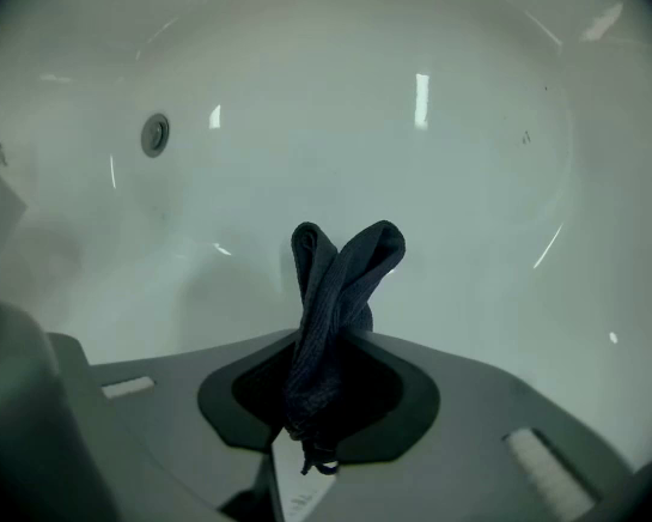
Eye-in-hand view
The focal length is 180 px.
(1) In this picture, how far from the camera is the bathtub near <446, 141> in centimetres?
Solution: 14.4
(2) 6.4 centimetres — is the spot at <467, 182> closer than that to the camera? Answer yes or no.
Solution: No.
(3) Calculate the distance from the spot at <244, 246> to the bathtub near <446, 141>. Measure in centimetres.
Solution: 25.6
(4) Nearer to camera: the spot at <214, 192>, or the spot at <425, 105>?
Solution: spot at <425, 105>
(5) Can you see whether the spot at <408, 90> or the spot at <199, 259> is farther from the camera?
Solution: spot at <199, 259>
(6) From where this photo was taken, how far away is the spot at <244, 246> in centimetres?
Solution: 20.7
